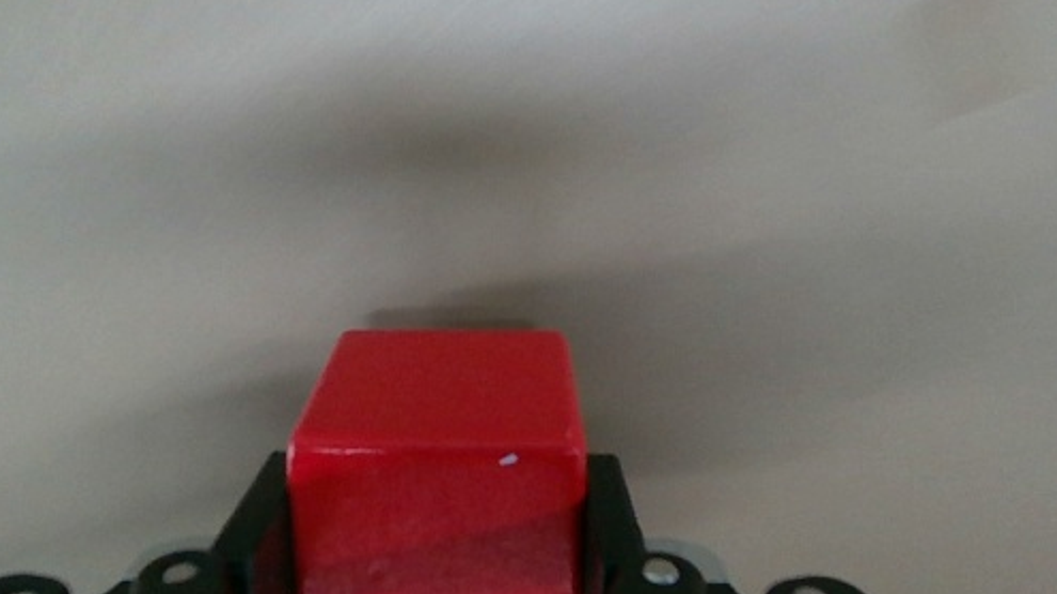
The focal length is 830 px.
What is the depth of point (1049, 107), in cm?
19.9
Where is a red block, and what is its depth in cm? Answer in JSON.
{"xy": [436, 454], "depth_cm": 13.7}
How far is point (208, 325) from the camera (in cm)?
20.4
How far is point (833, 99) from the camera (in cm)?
19.8
